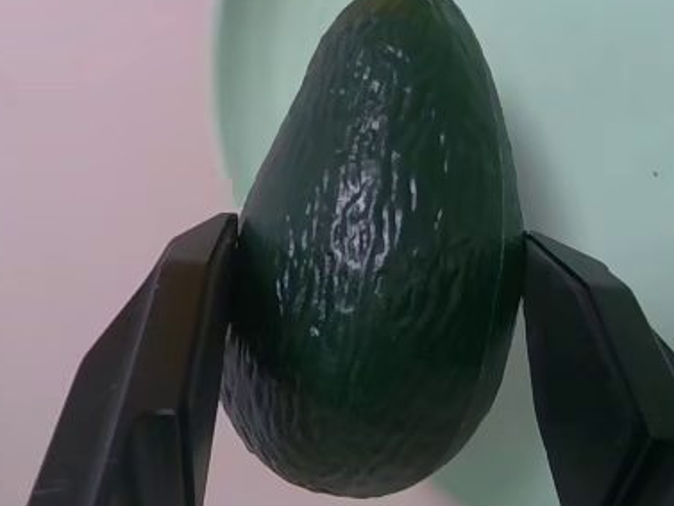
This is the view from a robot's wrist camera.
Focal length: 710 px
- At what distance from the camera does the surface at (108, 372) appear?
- 8.8 centimeters
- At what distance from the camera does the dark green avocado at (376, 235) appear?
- 10.2 centimeters
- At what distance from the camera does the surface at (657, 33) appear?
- 13.3 centimeters
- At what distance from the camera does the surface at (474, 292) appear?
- 10.6 centimeters
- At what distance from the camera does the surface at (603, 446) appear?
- 9.5 centimeters
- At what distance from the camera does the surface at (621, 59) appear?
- 13.9 centimeters
